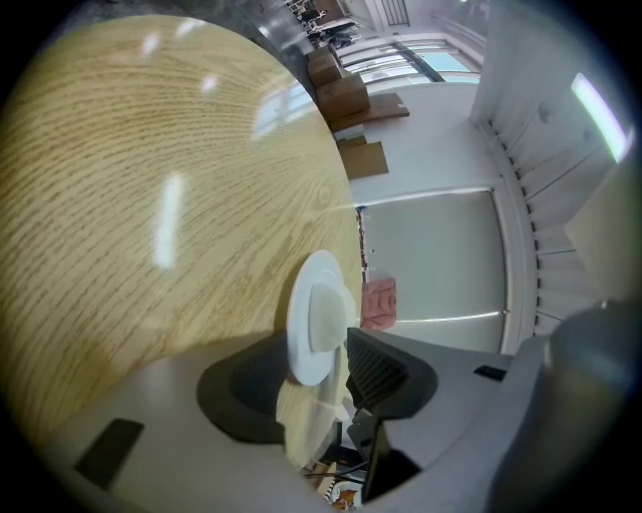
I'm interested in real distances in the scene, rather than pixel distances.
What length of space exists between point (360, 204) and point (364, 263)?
2.769 feet

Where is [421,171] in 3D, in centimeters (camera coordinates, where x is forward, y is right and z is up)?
(168.6, 143.6, 118.8)

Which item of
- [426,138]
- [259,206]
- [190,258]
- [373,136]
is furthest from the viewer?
[373,136]

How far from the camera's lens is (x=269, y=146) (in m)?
0.11

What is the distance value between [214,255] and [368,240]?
217.6 centimetres

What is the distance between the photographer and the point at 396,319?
187.5 cm

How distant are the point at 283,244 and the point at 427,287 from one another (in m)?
2.23

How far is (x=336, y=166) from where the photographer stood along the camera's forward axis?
0.968 ft

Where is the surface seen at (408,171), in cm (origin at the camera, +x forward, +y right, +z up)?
(176.4, 127.1, 120.2)

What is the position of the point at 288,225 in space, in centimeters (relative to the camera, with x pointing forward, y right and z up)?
(13.6, -2.6, 2.9)

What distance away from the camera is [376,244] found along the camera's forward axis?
2040 mm

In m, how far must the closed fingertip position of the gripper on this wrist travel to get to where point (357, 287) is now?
0.32

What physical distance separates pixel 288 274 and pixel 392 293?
80.62 inches

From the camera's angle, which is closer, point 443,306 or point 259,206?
point 259,206

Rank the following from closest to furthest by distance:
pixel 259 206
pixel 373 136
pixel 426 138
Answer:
pixel 259 206 < pixel 426 138 < pixel 373 136

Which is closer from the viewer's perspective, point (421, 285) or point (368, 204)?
point (421, 285)

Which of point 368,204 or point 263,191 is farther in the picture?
point 368,204

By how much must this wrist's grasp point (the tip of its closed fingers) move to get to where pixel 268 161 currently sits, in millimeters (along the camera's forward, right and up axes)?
(2, -49, 134)

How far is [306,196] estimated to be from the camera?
6.66 inches

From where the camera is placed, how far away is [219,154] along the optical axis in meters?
0.07

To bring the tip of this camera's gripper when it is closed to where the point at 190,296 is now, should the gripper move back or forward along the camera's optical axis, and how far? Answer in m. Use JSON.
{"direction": "back", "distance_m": 0.051}

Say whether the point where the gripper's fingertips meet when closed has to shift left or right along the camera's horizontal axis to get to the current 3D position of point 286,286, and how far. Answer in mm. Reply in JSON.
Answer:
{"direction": "left", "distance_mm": 31}

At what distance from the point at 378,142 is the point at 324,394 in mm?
2805

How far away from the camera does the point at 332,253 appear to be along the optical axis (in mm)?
237

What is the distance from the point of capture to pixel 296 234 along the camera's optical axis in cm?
14.7

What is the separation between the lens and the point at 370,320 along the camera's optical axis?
1742mm

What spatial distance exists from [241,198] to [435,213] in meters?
2.38
